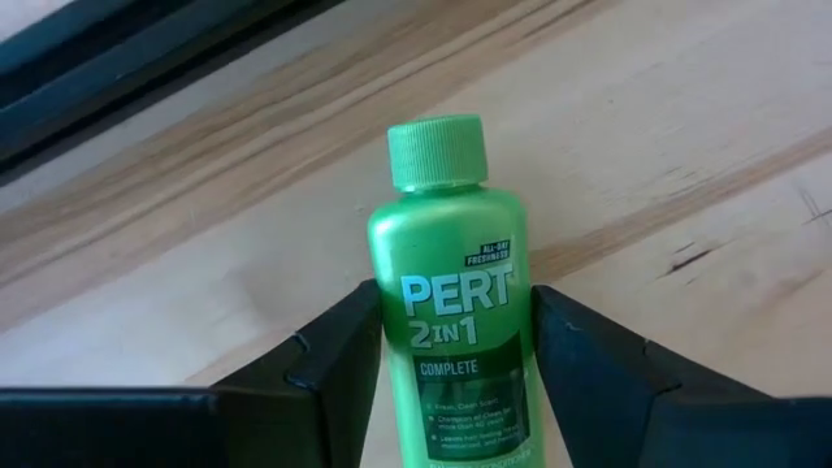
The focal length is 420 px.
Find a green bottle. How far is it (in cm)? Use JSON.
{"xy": [449, 233], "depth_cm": 8.7}
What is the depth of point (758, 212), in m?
0.11
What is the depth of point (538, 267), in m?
0.12
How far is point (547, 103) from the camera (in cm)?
11.1
